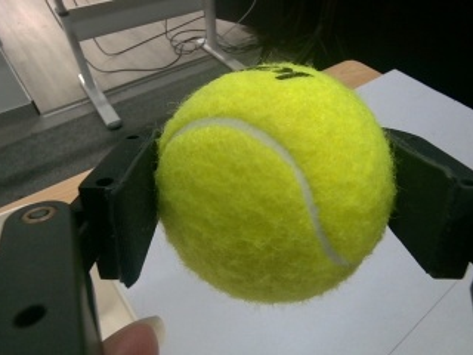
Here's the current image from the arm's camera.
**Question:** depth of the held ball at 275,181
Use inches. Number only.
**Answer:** 3.0

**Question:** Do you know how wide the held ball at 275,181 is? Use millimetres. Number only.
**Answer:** 68

